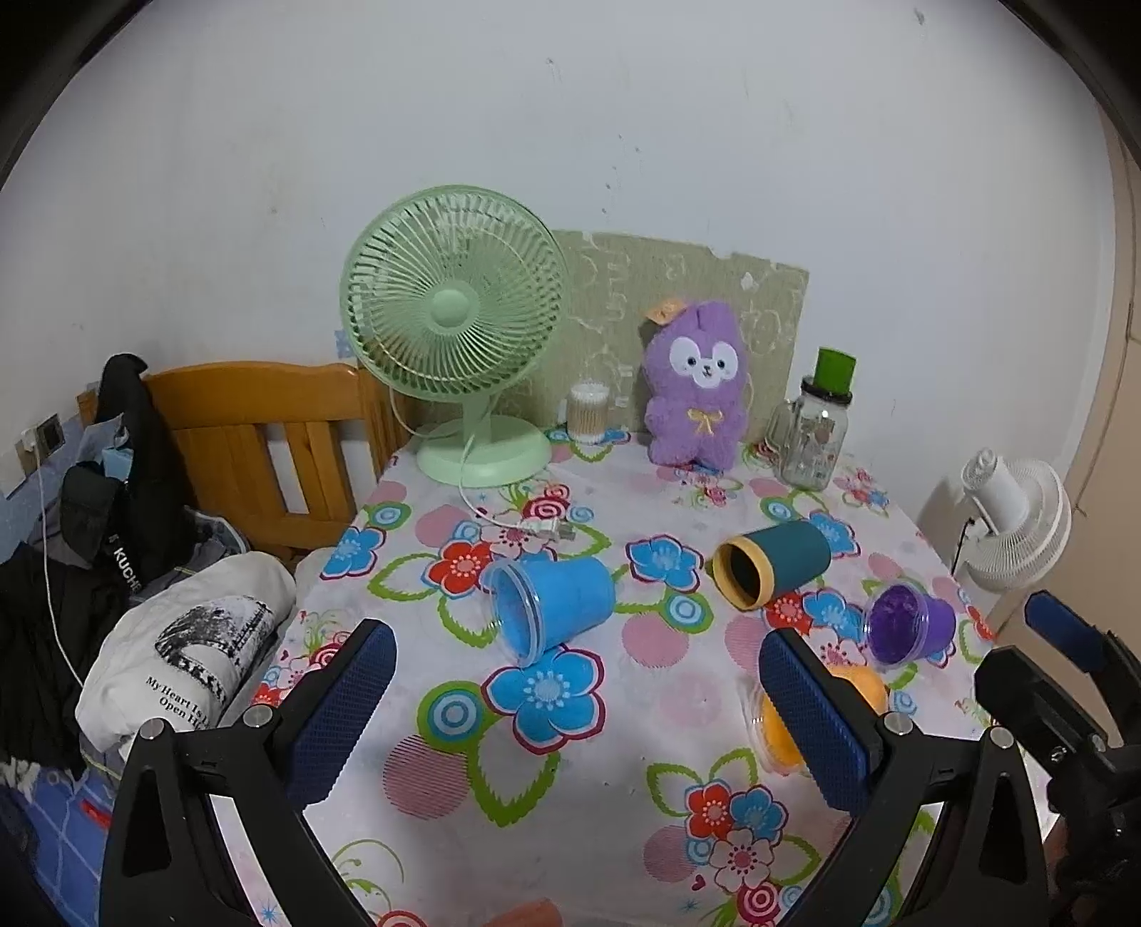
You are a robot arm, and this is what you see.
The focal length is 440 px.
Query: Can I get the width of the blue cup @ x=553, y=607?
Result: Approx. 2.6 inches.
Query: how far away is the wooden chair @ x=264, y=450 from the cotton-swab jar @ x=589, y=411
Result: Approx. 22.6 inches.
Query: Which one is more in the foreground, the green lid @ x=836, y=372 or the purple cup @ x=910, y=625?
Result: The purple cup.
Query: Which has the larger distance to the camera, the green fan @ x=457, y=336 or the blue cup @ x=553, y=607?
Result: The green fan.
